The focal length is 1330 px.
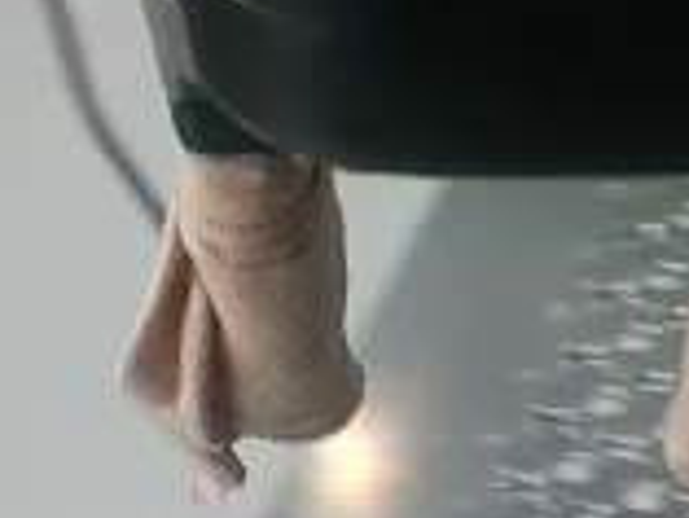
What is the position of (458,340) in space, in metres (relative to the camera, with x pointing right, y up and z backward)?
(0.032, -0.023, -0.370)

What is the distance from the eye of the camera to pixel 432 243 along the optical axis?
384 mm

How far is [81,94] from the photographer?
0.433 meters

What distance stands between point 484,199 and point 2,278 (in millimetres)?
147

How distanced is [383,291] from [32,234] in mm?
112

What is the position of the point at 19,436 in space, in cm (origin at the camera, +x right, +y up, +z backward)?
(-9.2, -5.1, -38.8)

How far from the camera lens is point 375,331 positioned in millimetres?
377

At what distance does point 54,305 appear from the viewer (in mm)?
403

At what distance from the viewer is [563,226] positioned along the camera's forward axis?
37.7 cm

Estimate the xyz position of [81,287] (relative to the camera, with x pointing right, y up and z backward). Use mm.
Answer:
(-78, -9, -403)

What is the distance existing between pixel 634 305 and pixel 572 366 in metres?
0.024

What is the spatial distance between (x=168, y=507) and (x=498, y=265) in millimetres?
113

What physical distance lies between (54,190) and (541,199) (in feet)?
0.493

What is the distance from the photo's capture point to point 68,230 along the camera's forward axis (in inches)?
16.24

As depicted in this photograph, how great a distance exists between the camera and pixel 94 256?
16.01 inches

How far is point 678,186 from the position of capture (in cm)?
37.3

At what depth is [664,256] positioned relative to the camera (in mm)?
367
